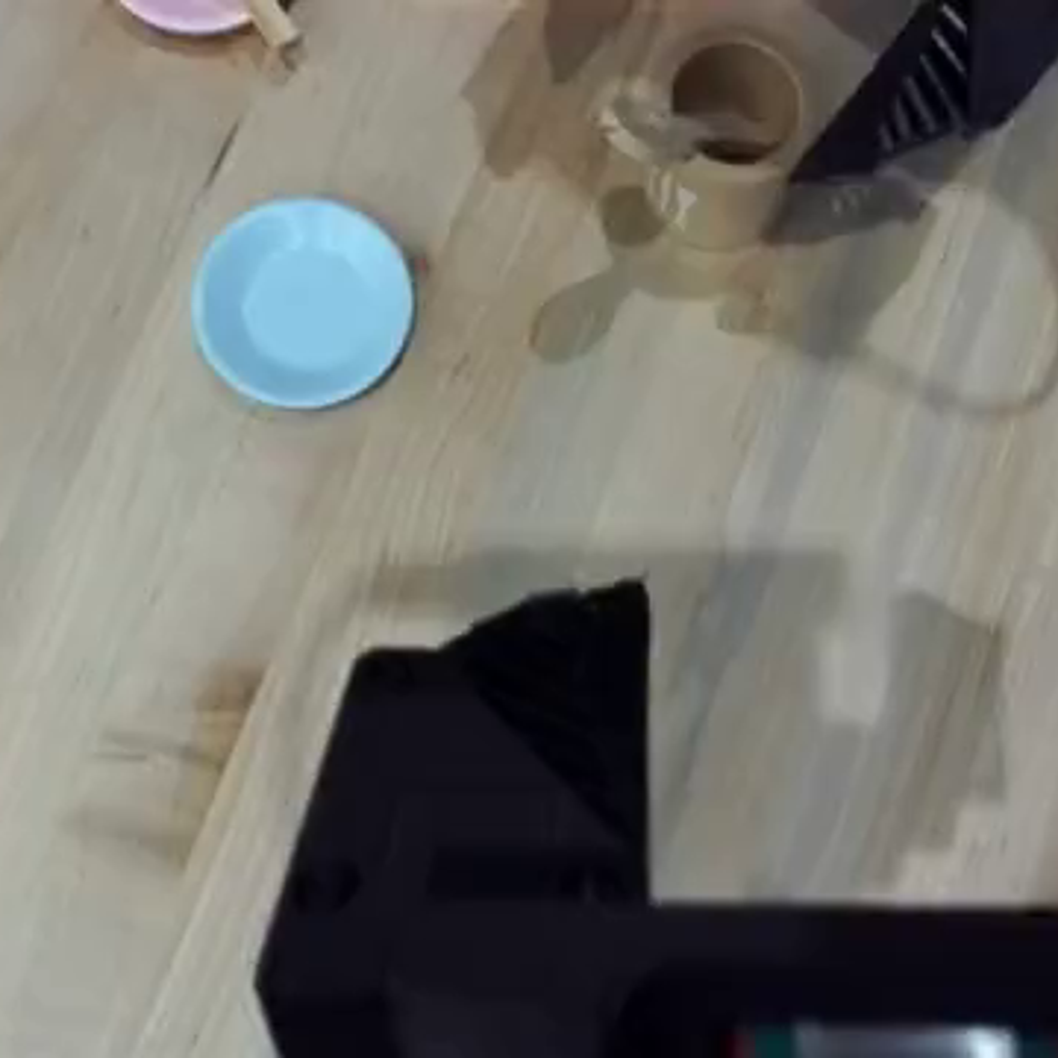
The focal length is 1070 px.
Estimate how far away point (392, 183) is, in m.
0.409
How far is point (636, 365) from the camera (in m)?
0.407
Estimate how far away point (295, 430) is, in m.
0.396
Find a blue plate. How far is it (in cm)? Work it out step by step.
Position in the image: (304, 280)
Endpoints: (195, 304), (412, 304)
Apparent size = 412 − 195 = 217 px
Actual size ≈ 7.8 cm
Depth = focal length × actual size ÷ apparent size = 1070 × 7.8 ÷ 217 = 38.5 cm
